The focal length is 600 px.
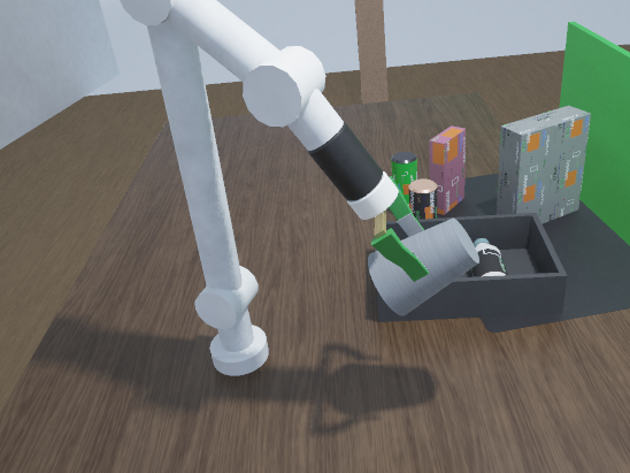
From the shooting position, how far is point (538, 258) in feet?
3.438

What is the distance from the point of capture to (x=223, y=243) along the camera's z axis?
0.822 meters

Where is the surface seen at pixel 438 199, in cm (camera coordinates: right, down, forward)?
(26.1, -7.8, 124.8)

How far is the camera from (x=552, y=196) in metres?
1.161

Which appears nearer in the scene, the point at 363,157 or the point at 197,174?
the point at 363,157

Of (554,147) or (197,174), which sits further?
(554,147)

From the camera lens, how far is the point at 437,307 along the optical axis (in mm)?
965

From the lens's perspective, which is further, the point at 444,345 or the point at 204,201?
the point at 444,345

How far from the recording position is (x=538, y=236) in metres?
1.038

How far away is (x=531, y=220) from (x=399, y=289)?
1.583 ft

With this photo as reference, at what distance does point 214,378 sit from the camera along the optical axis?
3.041ft

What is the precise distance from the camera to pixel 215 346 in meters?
0.934

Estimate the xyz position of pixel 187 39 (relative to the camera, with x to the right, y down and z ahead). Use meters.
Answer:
(-0.143, -0.222, 0.683)

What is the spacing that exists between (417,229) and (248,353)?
12.99 inches

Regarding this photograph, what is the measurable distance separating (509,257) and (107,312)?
741mm

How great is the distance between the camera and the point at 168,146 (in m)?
1.757

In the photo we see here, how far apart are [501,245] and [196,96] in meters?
0.662
